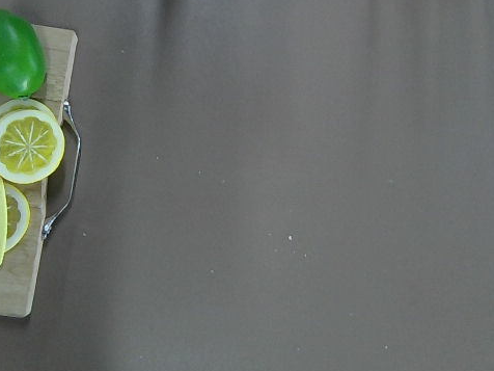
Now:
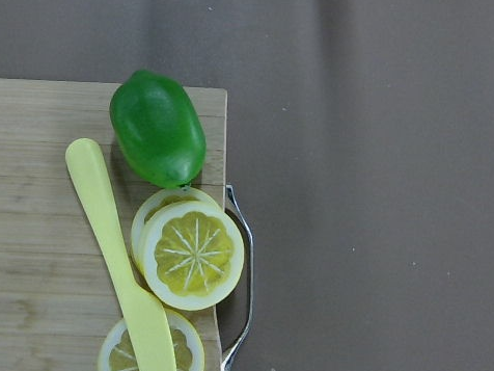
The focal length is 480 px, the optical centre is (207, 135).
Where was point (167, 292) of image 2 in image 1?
[4, 170]
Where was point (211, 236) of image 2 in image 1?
[41, 134]
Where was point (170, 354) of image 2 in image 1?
[3, 213]
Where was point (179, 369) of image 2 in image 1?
[9, 223]
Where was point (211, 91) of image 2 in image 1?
[63, 31]
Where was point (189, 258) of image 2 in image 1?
[23, 148]
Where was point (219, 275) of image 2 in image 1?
[44, 162]
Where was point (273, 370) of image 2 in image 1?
[84, 234]
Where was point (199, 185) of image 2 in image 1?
[43, 99]
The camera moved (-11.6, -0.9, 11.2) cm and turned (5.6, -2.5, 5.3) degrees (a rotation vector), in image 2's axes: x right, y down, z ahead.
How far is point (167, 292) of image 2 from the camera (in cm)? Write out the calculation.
Match in image 1: (4, 170)
Lens distortion: small
Corrected for the turn = (4, 170) rotated by (-5.6, 2.5, -5.3) degrees = (32, 234)
Disparity in x = 32 - 167 = -135 px
Pixels from centre = 32 - 207 = -175 px
Depth = (focal length * move right - pixels from centre * move ahead) / disparity = (480 * (-11.6) - (-175) * 11.2) / (-135) = (-5568 - (-1960)) / (-135) = -3608 / (-135) = 26.7 cm
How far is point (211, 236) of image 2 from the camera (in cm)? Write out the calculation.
Match in image 1: (41, 134)
Lens distortion: small
Corrected for the turn = (41, 134) rotated by (-5.6, 2.5, -5.3) degrees = (66, 195)
Disparity in x = 66 - 211 = -145 px
Pixels from centre = 66 - 207 = -141 px
Depth = (focal length * move right - pixels from centre * move ahead) / disparity = (480 * (-11.6) - (-141) * 11.2) / (-145) = (-5568 - (-1579.2)) / (-145) = -3988.8 / (-145) = 27.5 cm
